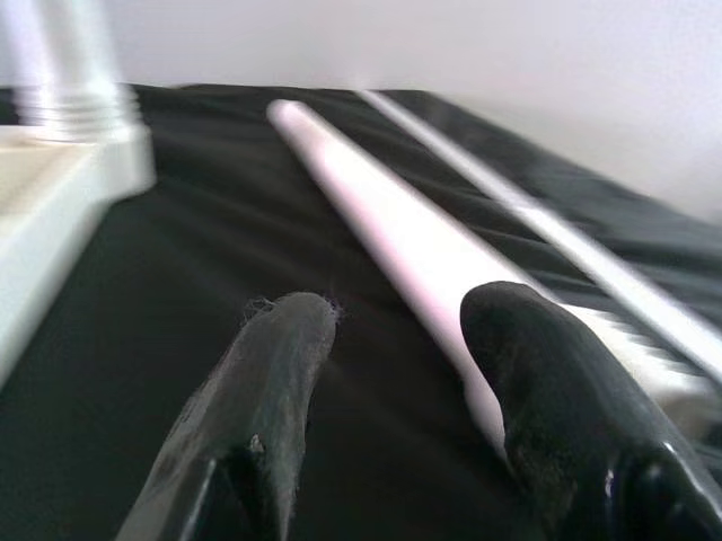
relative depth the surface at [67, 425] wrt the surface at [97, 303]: -0.058 m
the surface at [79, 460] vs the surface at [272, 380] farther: the surface at [79, 460]
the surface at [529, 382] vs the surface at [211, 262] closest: the surface at [529, 382]
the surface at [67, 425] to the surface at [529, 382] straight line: 0.159 m
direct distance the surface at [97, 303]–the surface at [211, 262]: 0.060 m
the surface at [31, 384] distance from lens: 0.173 m
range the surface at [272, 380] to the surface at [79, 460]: 0.123 m
